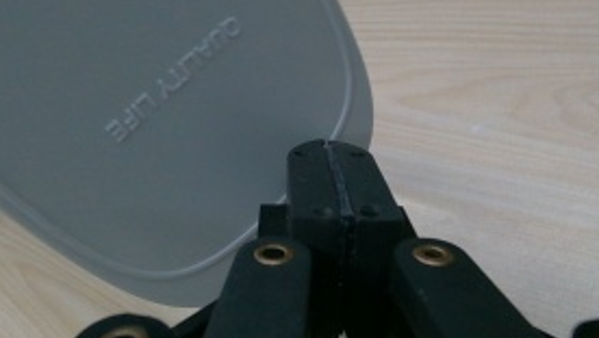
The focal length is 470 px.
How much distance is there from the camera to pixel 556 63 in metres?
0.238

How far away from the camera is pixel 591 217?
0.189 m

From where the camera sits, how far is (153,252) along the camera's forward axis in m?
0.111

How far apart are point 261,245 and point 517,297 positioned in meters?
0.144

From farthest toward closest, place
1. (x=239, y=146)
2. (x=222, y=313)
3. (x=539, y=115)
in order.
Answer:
(x=539, y=115)
(x=239, y=146)
(x=222, y=313)

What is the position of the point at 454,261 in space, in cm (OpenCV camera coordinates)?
(2.3, 1.4, 7.1)

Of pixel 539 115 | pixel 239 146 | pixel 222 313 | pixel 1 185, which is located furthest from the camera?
pixel 539 115

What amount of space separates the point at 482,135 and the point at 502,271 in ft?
0.230

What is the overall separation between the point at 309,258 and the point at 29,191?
0.056 m

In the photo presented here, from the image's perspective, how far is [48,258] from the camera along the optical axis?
0.289 metres

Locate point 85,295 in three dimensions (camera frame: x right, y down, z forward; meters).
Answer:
(-0.119, 0.070, 0.260)

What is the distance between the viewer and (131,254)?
0.107m

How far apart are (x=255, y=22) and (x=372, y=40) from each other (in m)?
0.223

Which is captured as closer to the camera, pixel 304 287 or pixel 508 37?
pixel 304 287

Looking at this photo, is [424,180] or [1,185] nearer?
[1,185]

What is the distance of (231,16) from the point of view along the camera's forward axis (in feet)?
0.297

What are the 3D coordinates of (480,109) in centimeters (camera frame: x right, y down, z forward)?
(9.1, -3.0, 23.9)

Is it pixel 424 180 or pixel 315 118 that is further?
pixel 424 180

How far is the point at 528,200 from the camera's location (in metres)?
0.202

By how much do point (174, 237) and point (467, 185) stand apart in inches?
5.87

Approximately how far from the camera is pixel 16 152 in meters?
0.083

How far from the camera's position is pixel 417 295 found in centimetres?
6.4

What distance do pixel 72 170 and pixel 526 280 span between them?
166 mm
